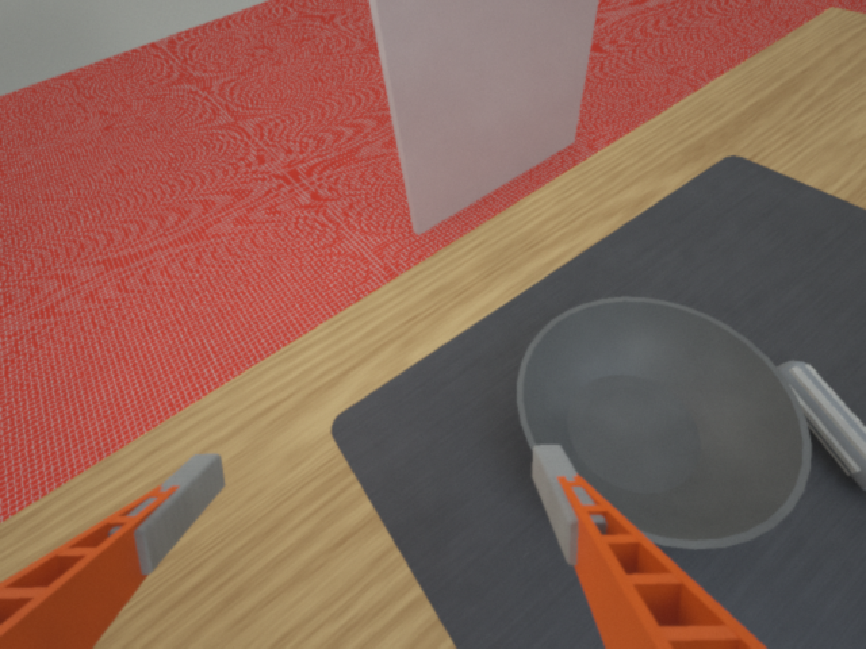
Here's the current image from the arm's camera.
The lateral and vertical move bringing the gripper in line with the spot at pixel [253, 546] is 7.7 centimeters left and 8.7 centimeters down.
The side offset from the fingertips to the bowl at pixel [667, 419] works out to 14.7 centimeters right.
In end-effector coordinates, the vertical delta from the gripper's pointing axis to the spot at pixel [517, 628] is 9.9 centimeters down.
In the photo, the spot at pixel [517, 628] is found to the right of the gripper.
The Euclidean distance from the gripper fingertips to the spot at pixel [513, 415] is 12.9 centimeters.
